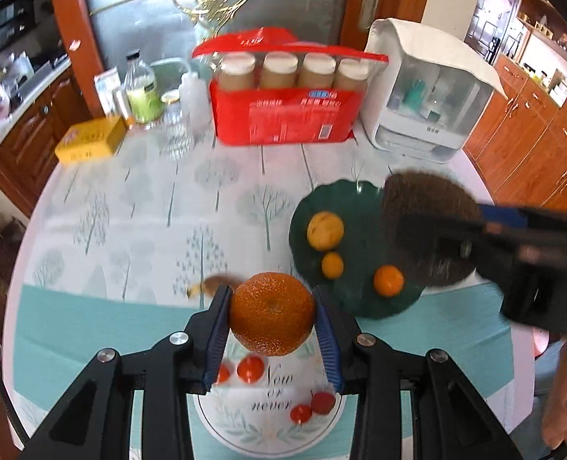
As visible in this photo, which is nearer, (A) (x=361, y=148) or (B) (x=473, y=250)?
(B) (x=473, y=250)

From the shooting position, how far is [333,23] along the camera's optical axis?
43.7cm

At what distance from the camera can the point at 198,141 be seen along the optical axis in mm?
490

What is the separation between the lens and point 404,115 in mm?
418

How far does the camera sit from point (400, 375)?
2.49 inches

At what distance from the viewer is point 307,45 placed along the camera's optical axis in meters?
0.322

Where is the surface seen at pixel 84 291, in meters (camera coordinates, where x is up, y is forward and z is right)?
(-0.103, 0.305, -0.325)

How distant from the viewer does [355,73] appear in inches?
14.25

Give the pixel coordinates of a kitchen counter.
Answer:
(31, 96)

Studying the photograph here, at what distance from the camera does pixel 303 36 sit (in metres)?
0.467

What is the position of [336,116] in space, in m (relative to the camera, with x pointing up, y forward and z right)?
(0.220, 0.439, 0.104)

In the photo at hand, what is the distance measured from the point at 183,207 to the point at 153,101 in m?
0.285

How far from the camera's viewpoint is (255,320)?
0.321 feet

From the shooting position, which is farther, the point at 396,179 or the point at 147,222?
the point at 147,222

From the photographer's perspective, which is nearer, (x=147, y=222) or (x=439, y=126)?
(x=147, y=222)

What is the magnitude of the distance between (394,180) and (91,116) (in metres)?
0.798

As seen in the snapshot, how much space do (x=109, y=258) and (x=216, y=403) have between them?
28.4 cm

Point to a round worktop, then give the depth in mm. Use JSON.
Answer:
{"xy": [230, 182], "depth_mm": 438}

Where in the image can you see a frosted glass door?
(209, 8)
